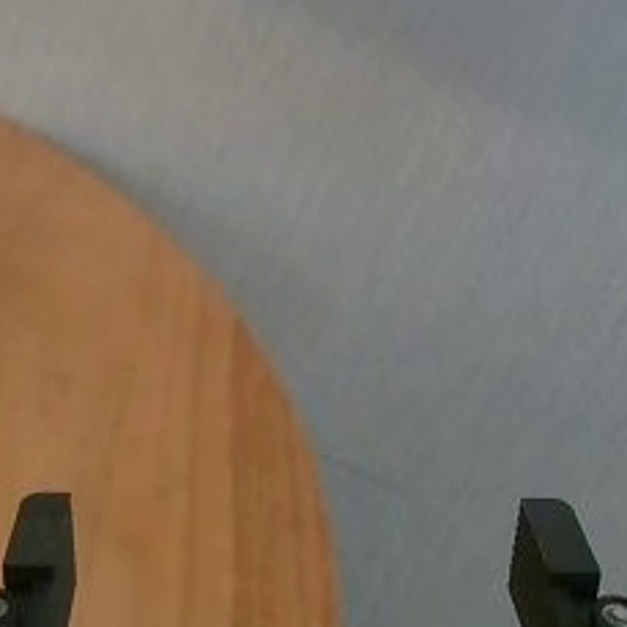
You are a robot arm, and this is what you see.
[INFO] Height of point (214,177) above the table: 0.7 inches.
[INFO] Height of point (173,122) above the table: 1.4 inches.
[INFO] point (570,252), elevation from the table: 2.3 inches.
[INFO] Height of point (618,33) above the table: 6.5 inches.
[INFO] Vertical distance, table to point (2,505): 0.0 inches.
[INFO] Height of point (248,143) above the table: 1.7 inches.
